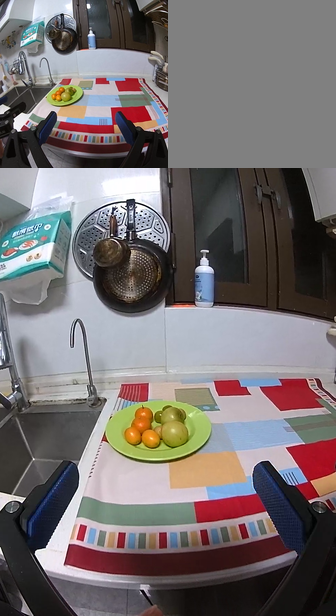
> Can you tell how far the plate seen at (77, 95) is from the camera? [centimetres] Tell me briefly.
Its depth is about 43.9 centimeters.
> Can you tell how far point (93, 122) is from the camera? [centimetres] Tell me briefly.
Its depth is about 27.8 centimeters.
> Can you tell how far point (87, 55) is from the camera? [centimetres] Tell me briefly.
Its depth is about 60.4 centimeters.
> Can you tell how far point (59, 40) is from the camera? [centimetres] Tell me briefly.
Its depth is about 53.7 centimeters.
